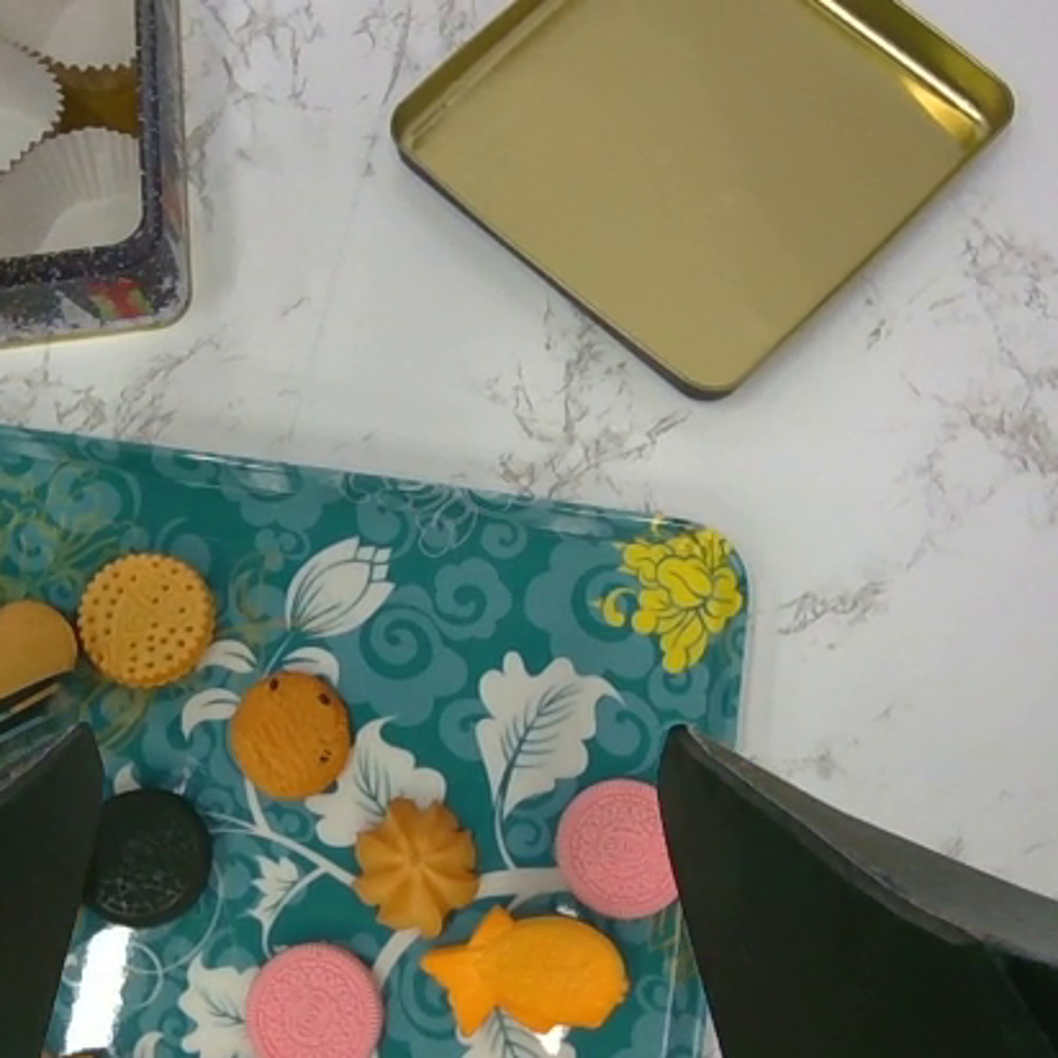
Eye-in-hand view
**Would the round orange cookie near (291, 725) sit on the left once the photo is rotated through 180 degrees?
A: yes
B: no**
B

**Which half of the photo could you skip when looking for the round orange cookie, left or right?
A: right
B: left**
A

